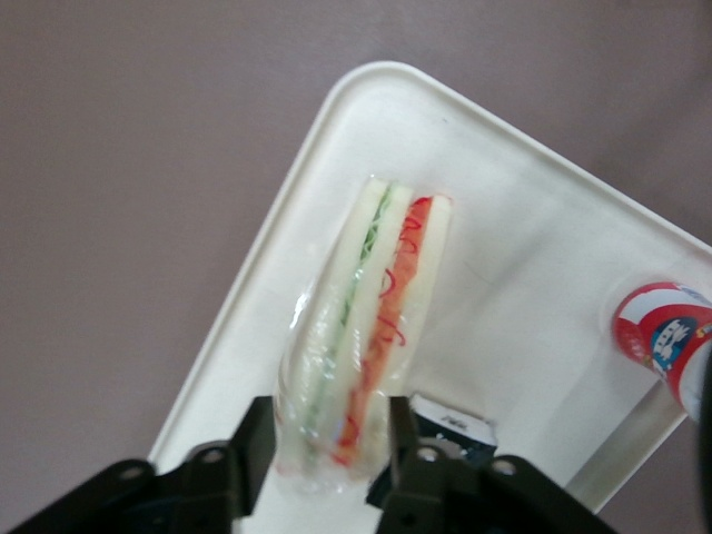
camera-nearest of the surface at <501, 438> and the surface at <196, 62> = The surface at <196, 62>.
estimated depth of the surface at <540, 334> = 25.4 cm.
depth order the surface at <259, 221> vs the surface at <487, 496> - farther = The surface at <259, 221>.
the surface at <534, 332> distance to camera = 25.4 cm.
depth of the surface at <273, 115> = 23.4 cm.
